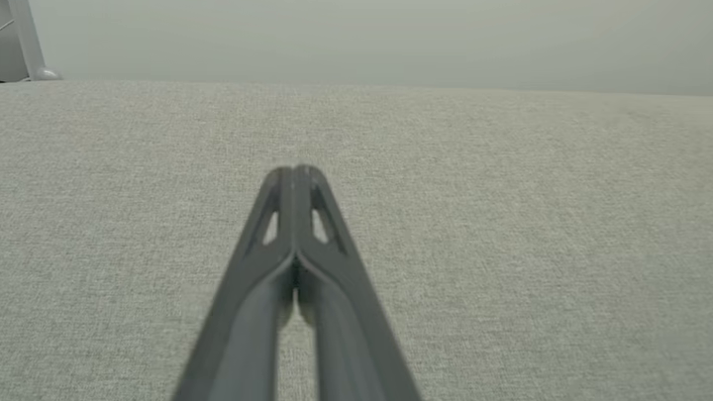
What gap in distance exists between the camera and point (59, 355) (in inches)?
8.39

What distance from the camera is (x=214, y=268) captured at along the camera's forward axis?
262 mm

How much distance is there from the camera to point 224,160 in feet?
1.090

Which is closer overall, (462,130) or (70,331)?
(70,331)

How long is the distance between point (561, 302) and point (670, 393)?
0.058m

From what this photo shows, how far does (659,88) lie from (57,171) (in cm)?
81.8

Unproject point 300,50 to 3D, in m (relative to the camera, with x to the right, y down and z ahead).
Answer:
(-0.078, -0.214, 0.668)

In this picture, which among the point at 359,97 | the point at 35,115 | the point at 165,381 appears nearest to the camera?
the point at 165,381

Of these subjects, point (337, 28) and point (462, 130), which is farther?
point (337, 28)

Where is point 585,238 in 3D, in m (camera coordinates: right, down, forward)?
(0.138, 0.021, 0.321)

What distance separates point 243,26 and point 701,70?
670 mm

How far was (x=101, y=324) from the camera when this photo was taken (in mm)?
227

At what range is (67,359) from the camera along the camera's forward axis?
21.2 centimetres

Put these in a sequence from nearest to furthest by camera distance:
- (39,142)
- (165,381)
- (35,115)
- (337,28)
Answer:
(165,381)
(39,142)
(35,115)
(337,28)

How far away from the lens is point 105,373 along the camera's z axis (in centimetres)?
21.2

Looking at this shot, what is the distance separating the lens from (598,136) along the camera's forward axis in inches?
16.77

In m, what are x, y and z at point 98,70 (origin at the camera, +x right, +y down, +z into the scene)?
(-0.381, -0.192, 0.654)

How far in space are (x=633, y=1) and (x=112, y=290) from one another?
2.382 feet

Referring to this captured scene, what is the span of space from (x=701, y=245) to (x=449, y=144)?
16.5cm

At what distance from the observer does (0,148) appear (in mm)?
319

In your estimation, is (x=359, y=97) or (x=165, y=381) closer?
(x=165, y=381)

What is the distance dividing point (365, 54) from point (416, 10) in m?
0.090

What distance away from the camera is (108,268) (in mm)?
251
